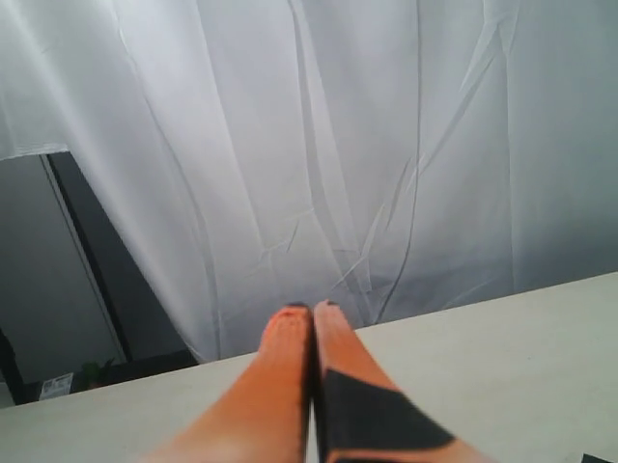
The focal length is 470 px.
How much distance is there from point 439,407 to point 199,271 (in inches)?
15.84

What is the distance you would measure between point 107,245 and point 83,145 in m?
0.409

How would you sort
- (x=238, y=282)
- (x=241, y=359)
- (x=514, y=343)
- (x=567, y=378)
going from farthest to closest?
1. (x=238, y=282)
2. (x=241, y=359)
3. (x=514, y=343)
4. (x=567, y=378)

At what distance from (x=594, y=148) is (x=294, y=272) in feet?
1.709

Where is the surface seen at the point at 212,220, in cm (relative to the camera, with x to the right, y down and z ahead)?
(-14.6, 1.6, 73.4)

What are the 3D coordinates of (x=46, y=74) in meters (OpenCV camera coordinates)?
(-0.339, -0.177, 0.625)

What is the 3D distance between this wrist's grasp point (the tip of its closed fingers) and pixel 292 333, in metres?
0.024

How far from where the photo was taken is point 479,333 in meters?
0.675

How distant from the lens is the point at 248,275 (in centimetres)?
77.8

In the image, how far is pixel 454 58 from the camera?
683 mm

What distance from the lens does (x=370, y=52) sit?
0.660m

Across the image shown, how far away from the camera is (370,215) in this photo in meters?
0.770

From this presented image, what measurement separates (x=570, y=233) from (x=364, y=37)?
0.495 meters

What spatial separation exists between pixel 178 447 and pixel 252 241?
2.304 ft

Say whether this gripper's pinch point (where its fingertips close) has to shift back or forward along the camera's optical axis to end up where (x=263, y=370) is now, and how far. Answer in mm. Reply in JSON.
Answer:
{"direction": "back", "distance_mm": 37}

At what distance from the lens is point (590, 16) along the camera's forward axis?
0.685m

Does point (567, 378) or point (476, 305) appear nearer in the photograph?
point (567, 378)

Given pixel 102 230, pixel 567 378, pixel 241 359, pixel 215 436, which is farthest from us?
pixel 102 230

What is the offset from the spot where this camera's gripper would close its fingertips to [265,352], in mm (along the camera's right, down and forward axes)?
(-10, -5, -30)

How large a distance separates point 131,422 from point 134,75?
0.456m

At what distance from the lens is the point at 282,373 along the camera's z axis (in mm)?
82

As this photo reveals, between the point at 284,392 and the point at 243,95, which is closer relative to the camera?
the point at 284,392

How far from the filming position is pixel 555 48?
696mm

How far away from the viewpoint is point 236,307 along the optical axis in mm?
788

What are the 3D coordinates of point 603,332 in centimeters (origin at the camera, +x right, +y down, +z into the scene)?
(39.1, 16.2, 63.6)

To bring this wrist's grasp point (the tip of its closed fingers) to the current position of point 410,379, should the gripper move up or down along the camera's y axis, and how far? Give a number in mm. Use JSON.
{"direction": "down", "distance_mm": 186}
